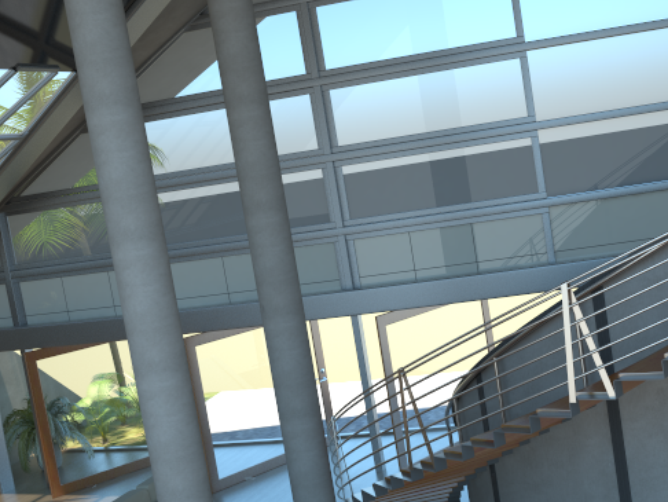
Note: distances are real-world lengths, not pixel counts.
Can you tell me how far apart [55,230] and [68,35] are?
397 centimetres

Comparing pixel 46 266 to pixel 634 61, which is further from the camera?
pixel 46 266

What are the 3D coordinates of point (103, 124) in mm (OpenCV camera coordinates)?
(-1540, -846, 8413)

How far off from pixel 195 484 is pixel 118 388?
342 inches

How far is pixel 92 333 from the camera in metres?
15.9

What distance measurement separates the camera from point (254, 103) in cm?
1059

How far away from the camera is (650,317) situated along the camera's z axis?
895 centimetres

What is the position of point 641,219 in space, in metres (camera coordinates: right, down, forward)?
(3.50, -0.36, 13.70)

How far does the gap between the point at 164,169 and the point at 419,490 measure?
20.5 ft

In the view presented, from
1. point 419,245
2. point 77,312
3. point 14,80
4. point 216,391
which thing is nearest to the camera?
point 14,80

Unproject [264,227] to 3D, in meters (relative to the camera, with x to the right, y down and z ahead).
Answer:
(-0.59, -0.20, 10.65)

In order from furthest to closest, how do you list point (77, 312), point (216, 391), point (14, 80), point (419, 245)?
point (77, 312) > point (216, 391) > point (419, 245) > point (14, 80)

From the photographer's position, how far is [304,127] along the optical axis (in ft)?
48.2

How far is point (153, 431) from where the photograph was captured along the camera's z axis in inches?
338

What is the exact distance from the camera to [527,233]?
14016 mm

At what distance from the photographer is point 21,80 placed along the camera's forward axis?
43.6 feet

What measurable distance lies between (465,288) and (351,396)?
6.17m

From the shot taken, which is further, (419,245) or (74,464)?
(74,464)

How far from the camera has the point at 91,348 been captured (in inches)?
663

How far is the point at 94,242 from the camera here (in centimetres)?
1607

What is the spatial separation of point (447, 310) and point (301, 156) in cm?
262

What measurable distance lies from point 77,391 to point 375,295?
4768mm
